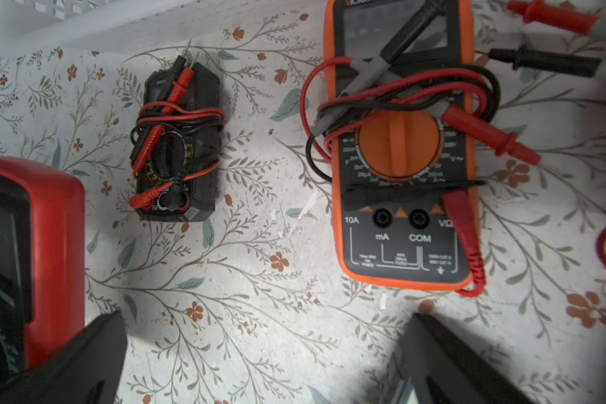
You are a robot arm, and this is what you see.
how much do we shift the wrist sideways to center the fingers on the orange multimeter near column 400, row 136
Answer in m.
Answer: 0.073 m to the right
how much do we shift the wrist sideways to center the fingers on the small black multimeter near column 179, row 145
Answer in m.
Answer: 0.074 m to the left
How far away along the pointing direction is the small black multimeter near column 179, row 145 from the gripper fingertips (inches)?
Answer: ~6.3 in
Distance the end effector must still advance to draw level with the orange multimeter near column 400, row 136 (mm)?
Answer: ~98 mm
